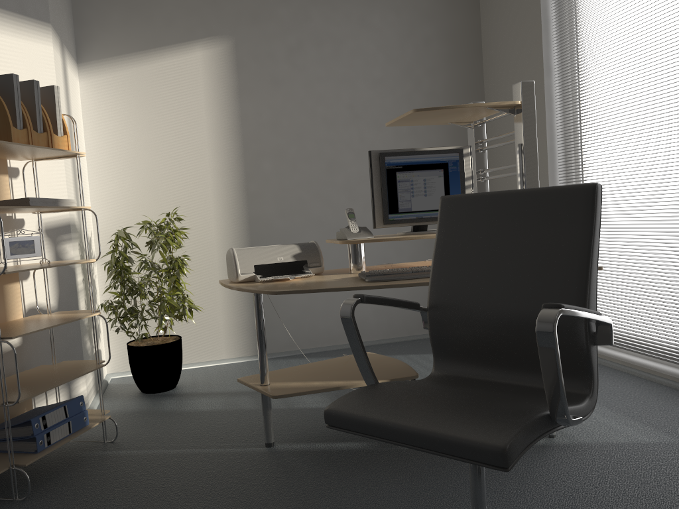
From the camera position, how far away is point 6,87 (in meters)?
2.40

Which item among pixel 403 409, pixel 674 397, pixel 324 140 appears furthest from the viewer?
pixel 324 140

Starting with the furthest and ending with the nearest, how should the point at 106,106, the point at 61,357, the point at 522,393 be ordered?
the point at 106,106 > the point at 61,357 > the point at 522,393

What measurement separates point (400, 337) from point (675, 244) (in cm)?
206

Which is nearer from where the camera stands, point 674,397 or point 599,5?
point 674,397

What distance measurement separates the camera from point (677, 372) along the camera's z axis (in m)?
3.14

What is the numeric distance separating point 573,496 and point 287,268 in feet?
4.99

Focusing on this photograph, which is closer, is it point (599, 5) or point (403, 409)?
point (403, 409)

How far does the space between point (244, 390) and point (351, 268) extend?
1.26 meters

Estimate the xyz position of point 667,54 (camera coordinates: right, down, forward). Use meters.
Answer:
(1.76, -1.07, 3.16)

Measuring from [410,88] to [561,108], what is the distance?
1146mm

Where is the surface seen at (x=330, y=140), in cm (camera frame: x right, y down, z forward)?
(-7, -85, 439)

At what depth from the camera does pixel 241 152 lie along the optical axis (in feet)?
13.9

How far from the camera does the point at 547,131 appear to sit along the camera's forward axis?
13.0 feet

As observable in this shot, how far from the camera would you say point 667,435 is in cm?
245

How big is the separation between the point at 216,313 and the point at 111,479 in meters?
1.90

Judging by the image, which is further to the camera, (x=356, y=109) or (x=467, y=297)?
(x=356, y=109)

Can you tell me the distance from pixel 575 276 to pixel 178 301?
2.81 meters

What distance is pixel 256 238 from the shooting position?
169 inches

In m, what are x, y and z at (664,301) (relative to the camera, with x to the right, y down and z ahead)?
(1.75, 0.25, 3.17)

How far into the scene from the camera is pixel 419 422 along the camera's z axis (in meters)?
1.30

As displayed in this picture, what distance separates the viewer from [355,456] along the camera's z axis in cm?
245

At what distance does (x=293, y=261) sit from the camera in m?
2.85
